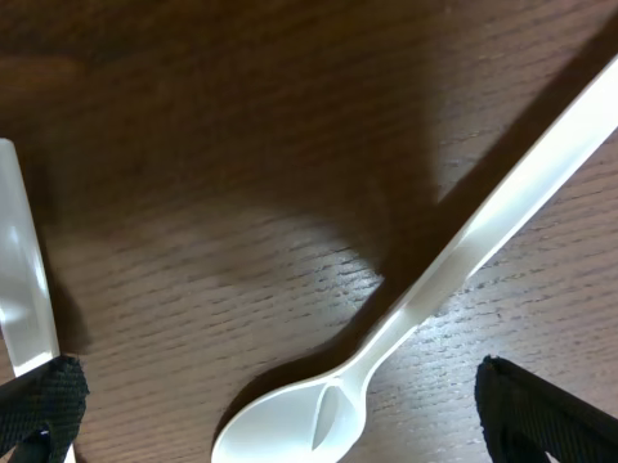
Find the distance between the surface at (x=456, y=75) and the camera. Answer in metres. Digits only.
0.080
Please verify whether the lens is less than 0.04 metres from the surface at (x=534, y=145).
Nope
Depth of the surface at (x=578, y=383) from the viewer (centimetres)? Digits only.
13.3
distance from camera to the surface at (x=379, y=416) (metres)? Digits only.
0.127
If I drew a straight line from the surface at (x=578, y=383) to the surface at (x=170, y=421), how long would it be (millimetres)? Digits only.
123
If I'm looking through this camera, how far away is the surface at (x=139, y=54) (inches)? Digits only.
2.7
